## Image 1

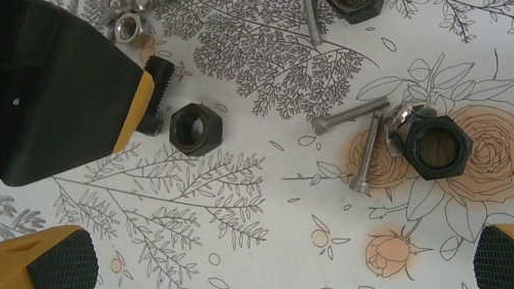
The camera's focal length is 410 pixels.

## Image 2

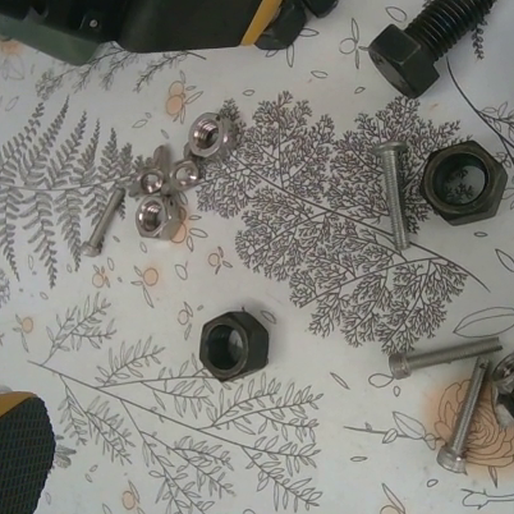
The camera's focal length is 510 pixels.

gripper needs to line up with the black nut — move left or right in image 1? Right.
